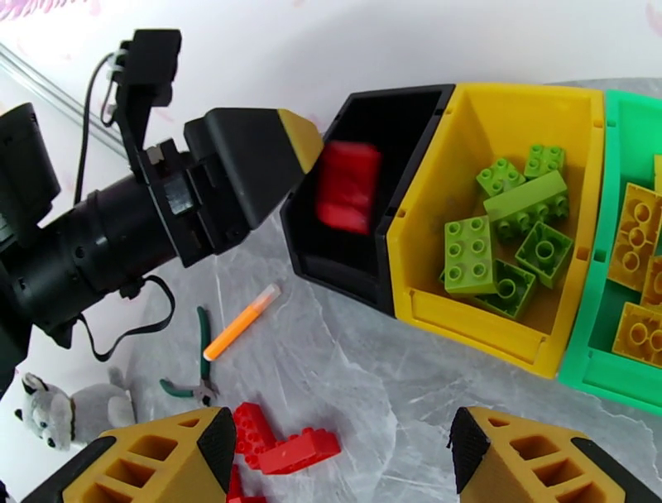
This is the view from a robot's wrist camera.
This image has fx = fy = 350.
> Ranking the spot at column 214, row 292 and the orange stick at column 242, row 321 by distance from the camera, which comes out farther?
The spot at column 214, row 292.
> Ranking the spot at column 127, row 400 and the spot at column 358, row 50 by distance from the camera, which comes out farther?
The spot at column 127, row 400.
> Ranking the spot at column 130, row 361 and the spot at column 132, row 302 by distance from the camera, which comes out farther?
The spot at column 132, row 302.
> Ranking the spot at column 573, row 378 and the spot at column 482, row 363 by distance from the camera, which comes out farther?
The spot at column 482, row 363.
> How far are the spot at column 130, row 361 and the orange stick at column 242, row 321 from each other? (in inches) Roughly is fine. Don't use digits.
Fifteen inches.
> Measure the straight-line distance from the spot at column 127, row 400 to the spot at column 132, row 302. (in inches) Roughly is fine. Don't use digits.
Nine inches.
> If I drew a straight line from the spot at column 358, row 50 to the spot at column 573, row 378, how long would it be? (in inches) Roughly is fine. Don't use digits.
Fourteen inches.
